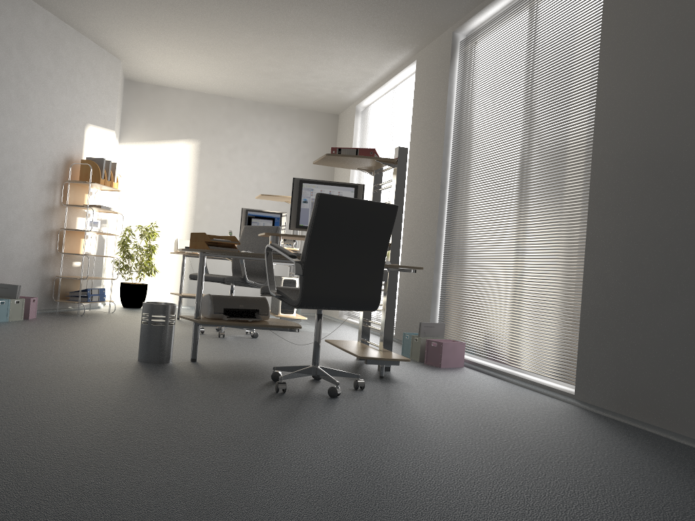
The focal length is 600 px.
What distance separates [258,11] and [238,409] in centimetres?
410

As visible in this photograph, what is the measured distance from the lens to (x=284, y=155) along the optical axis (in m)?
8.68

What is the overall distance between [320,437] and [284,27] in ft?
15.1

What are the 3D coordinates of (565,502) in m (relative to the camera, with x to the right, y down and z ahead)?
(0.68, 0.75, 1.87)

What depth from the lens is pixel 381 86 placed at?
7.24 m

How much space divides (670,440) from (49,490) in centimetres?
260

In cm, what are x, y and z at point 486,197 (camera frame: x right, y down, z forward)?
(111, -51, 480)

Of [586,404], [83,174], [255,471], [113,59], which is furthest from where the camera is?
[113,59]

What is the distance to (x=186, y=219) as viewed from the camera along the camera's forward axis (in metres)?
8.28

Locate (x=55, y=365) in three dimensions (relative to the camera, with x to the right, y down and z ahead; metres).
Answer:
(-1.66, 0.60, 3.42)

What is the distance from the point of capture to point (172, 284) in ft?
27.0

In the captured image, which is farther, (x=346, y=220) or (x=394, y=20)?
(x=394, y=20)

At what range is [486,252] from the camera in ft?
15.5

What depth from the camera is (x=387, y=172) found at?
7039 mm

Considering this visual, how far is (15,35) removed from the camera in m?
5.52

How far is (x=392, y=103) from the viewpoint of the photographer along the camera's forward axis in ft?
23.2

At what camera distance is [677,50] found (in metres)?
3.02

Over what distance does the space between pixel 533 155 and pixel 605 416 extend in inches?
74.0

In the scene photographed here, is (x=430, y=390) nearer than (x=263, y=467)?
No

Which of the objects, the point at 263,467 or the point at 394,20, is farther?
the point at 394,20

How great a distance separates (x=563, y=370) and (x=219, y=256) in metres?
2.30

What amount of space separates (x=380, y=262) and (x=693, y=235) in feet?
5.00

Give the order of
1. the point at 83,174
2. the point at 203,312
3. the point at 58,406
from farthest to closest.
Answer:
the point at 83,174, the point at 203,312, the point at 58,406
